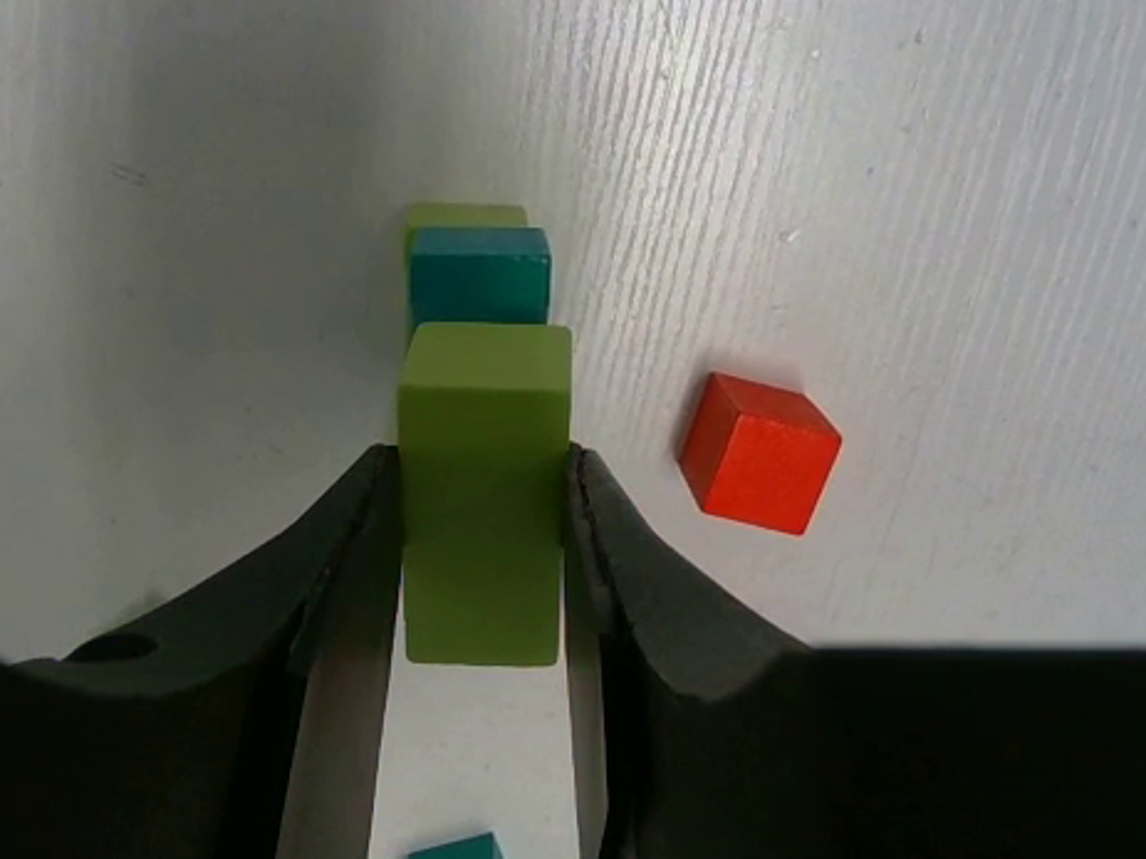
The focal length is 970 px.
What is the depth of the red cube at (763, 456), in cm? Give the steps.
Actual size ≈ 3.2 cm
Opposite edges: (688, 436), (826, 473)
Apparent size = √((826 − 688)² + (473 − 436)²) = 143 px
Distance = focal length × actual size ÷ apparent size = 970 × 3.2 ÷ 143 = 21.7 cm
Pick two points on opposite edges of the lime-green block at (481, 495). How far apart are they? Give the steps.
Actual size ≈ 5.4 cm
Opposite edges: (478, 664), (486, 325)
Apparent size = √((486 − 478)² + (664 − 325)²) = 339 px
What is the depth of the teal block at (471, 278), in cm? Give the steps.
Actual size ≈ 2.4 cm
Opposite edges: (409, 278), (550, 278)
Apparent size = 550 − 409 = 141 px
Distance = focal length × actual size ÷ apparent size = 970 × 2.4 ÷ 141 = 16.5 cm
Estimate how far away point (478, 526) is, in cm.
14.5
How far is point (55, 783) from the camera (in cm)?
4.4
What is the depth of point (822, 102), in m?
0.21
